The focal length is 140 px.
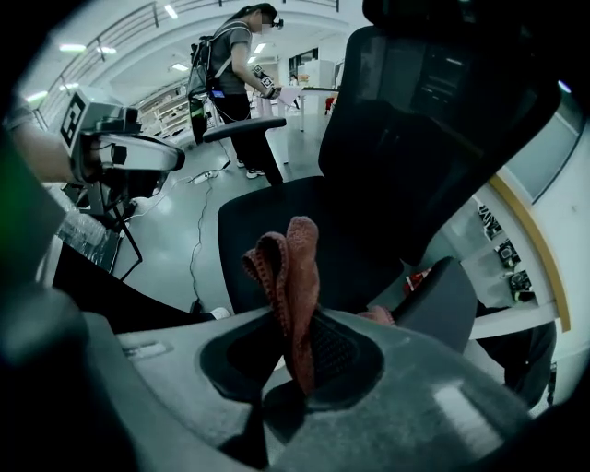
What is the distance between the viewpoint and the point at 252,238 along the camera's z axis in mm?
397

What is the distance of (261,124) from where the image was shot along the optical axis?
324mm

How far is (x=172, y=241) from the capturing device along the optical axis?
3.139ft

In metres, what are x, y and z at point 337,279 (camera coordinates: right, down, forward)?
(0.104, 0.103, 0.333)

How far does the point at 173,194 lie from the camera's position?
50.59 inches

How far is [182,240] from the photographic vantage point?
3.158 ft

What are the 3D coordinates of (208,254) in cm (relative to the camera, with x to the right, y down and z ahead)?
(-62.0, 11.7, 89.4)

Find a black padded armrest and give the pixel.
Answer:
(451, 300)

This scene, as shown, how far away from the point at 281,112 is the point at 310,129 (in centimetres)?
149.0

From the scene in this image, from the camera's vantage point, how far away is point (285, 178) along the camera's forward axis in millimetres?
1278

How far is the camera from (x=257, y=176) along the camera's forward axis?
1.316m

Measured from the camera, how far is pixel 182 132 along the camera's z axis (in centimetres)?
211.9

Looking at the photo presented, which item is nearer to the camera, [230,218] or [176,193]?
[230,218]

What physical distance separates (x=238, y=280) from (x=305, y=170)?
1.320 meters

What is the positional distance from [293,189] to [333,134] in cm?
23.2

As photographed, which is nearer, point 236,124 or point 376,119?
point 376,119

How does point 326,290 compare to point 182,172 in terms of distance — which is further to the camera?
point 182,172

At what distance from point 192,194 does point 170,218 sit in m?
0.341
